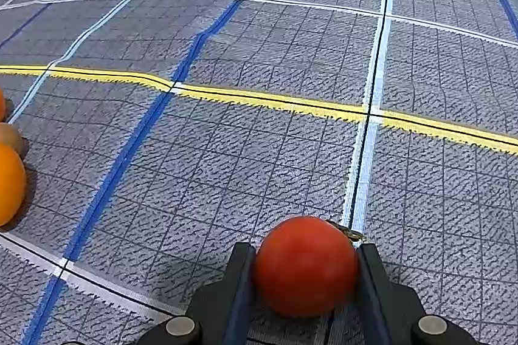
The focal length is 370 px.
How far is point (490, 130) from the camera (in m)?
0.17
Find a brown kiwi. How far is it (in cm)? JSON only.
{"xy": [4, 136], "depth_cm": 14.4}
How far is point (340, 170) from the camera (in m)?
0.15
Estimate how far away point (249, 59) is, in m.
0.20
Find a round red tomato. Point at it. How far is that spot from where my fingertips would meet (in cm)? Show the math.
Where the fingertips would meet: at (303, 263), depth: about 12.9 cm
Round red tomato: at (306, 265), depth: about 10.0 cm
Forward = object depth - fingertip depth = 10.0 - 12.9 = -2.9 cm
Right of the fingertips: about 0.1 cm
Down from the fingertips: about -0.8 cm
Straight-line distance = sqrt(forward^2 + right^2 + down^2) = sqrt((-2.9)^2 + 0.1^2 + (-0.8)^2) = 3.0 cm
